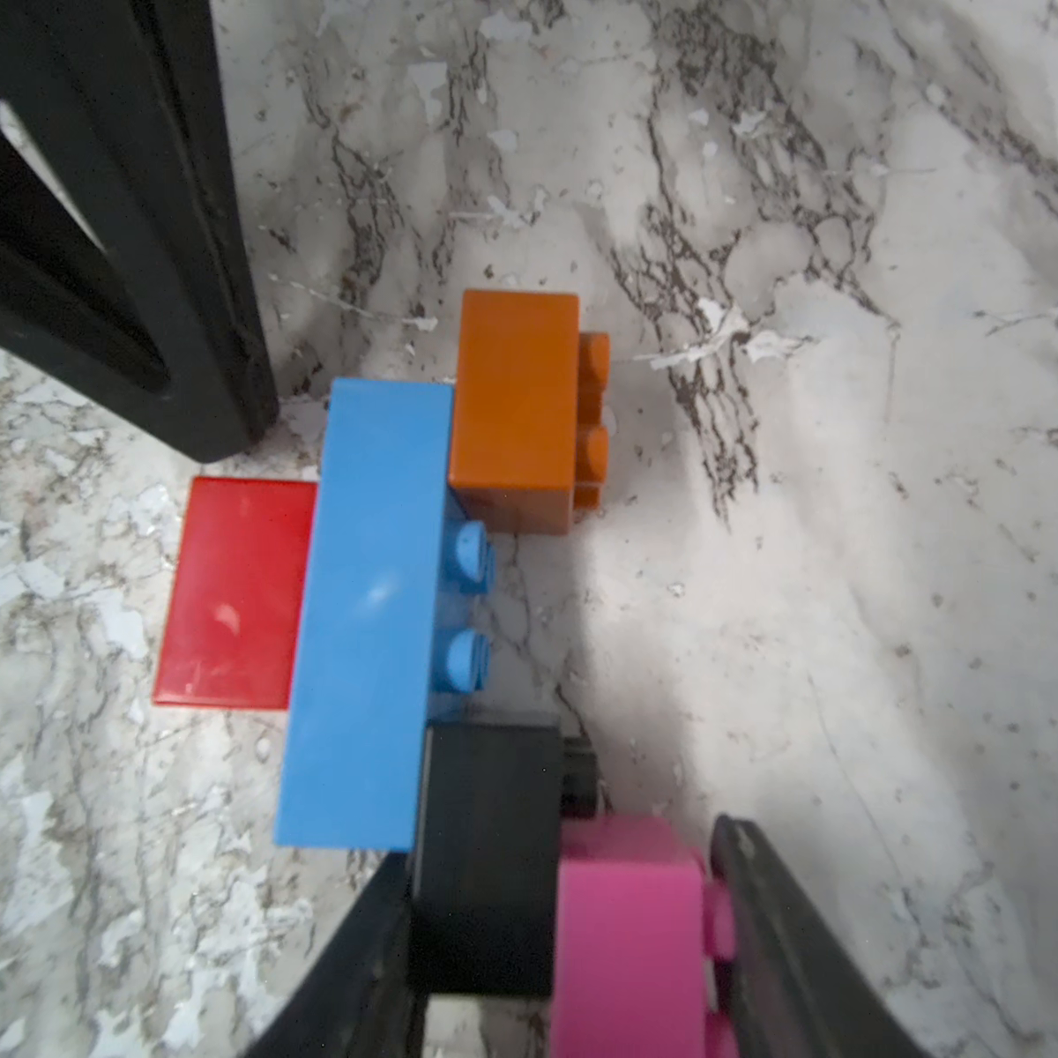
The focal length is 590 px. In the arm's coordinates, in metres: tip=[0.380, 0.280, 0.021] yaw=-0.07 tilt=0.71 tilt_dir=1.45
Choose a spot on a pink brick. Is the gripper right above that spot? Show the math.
Pink brick: pixel (626, 923)
Spot straight below the gripper: (566, 863)
Gap right in the image ≈ 0.006 m
Gap up in the image ≈ -0.001 m
Image right, in the arm's axes = (cos(yaw), sin(yaw)) = (cos(-0.07), sin(-0.07)) = (0.998, -0.070)
Image up, in the arm's axes = (-sin(yaw), cos(yaw)) = (0.070, 0.998)
Move = gap right * image right + gap up * image up = 0.006 * (0.998, -0.070) + (-0.001) * (0.070, 0.998) = (0.006, -0.001) m
Goal = tip + move = (0.380, 0.280) + (0.006, -0.001) = (0.386, 0.279) m
Length of the move = sqrt(0.006^2 + (-0.001)^2) = 0.006 m
Lined up (within 0.02 m)? 0.006 < 0.02, so yes
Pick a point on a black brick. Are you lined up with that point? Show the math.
Black brick: pixel (485, 870)
Spot straight below the gripper: (566, 863)
Gap right in the image ≈ -0.011 m
Gap up in the image ≈ 0.004 m
Image right, in the arm's axes = (cos(yaw), sin(yaw)) = (cos(-0.07), sin(-0.07)) = (0.998, -0.070)
Image up, in the arm's axes = (-sin(yaw), cos(yaw)) = (0.070, 0.998)
Move = gap right * image right + gap up * image up = -0.011 * (0.998, -0.070) + 0.004 * (0.070, 0.998) = (-0.011, 0.005) m
Goal = tip + move = (0.380, 0.280) + (-0.011, 0.005) = (0.369, 0.285) m
Length of the move = sqrt((-0.011)^2 + 0.005^2) = 0.012 m
Lined up (within 0.02 m)? 0.012 < 0.02, so yes
